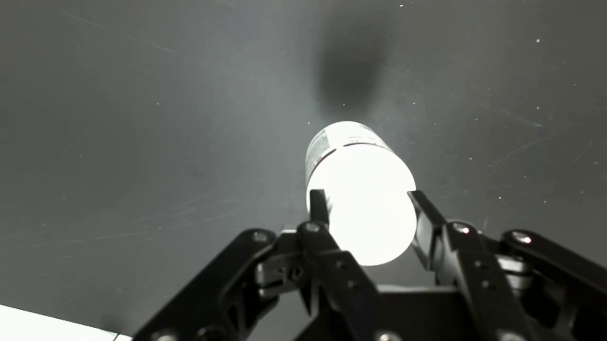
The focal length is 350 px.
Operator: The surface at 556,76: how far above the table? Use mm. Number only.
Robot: 0
